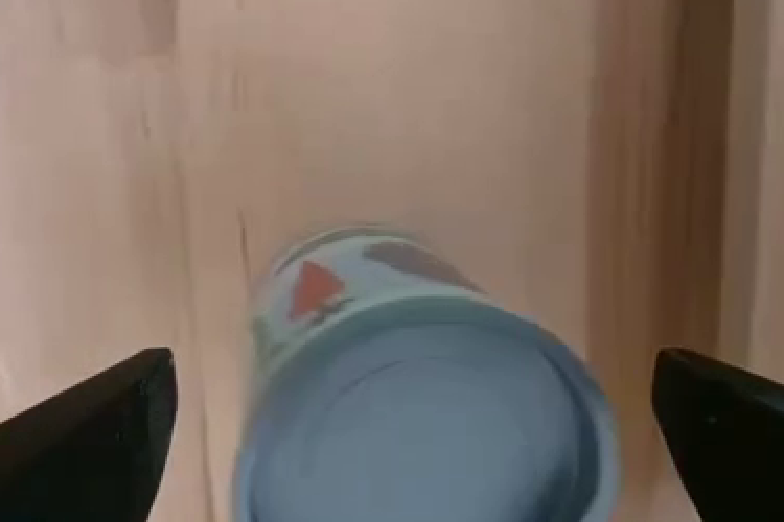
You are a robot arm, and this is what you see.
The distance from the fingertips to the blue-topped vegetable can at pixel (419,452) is 1.3 centimetres.
